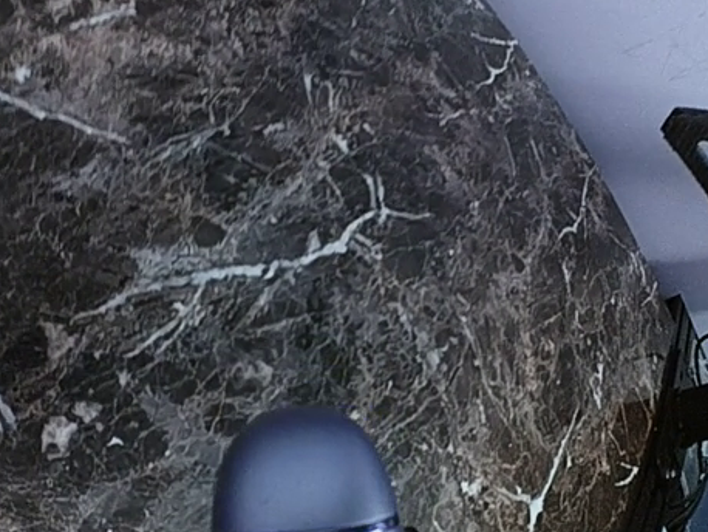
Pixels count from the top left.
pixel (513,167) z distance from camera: 445 mm
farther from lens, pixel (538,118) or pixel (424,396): pixel (538,118)
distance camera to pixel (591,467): 372 mm
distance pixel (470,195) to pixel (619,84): 379 mm
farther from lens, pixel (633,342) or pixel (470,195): pixel (633,342)
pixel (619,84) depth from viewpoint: 595 mm
